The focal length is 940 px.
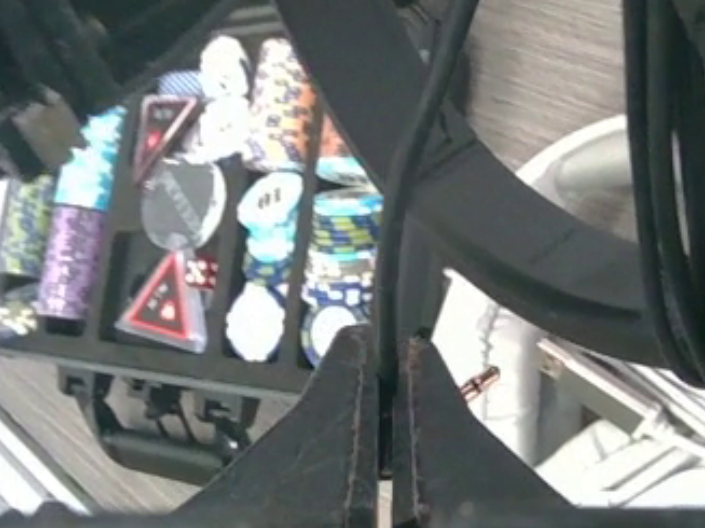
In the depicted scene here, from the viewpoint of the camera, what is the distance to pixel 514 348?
1.211 ft

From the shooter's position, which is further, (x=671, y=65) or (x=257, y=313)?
(x=257, y=313)

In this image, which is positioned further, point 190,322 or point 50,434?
point 50,434

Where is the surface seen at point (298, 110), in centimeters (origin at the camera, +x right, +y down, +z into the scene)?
(-2.8, -8.2, 49.8)

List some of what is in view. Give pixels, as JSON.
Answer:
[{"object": "thin black cable", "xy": [430, 100]}]

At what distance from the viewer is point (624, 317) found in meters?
0.151

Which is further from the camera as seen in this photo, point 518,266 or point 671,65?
point 518,266

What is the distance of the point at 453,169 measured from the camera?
18.6 centimetres

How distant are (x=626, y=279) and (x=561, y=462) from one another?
20.3cm

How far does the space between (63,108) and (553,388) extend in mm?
298

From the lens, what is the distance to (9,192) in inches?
24.91

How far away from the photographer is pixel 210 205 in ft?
1.732

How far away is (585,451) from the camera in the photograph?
338 mm

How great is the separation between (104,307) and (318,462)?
50.5 cm

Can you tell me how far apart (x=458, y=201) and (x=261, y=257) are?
1.094 ft

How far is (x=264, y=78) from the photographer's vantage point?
1.661ft

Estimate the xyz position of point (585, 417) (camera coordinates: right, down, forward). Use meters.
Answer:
(0.094, 0.062, 0.372)

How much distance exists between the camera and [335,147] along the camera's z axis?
0.469 metres
